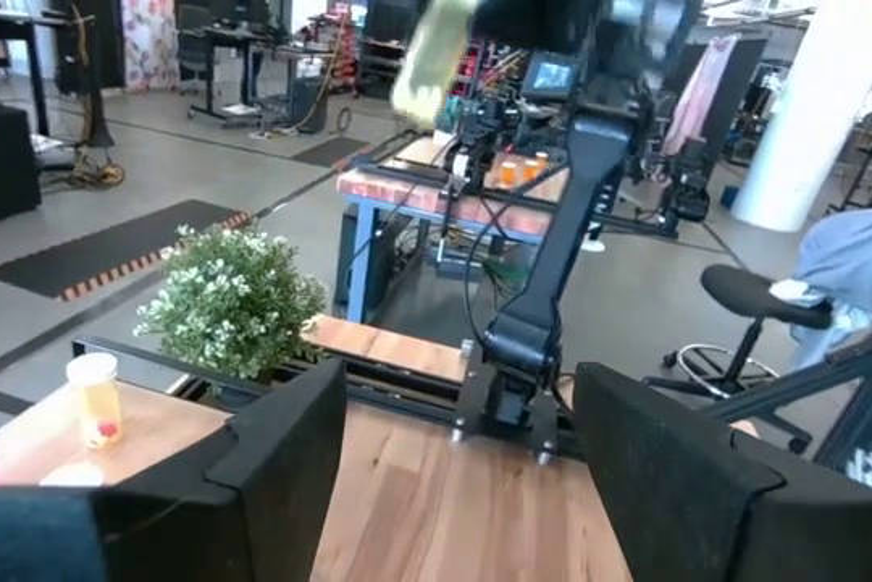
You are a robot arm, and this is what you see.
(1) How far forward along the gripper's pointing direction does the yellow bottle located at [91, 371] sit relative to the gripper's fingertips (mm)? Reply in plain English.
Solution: Still 200 millimetres.
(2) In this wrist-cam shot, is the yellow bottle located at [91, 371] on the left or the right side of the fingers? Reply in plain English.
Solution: The answer is left.
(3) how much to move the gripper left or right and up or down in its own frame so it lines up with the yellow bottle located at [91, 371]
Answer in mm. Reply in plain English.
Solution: Move the gripper 225 millimetres to the left and 105 millimetres down.
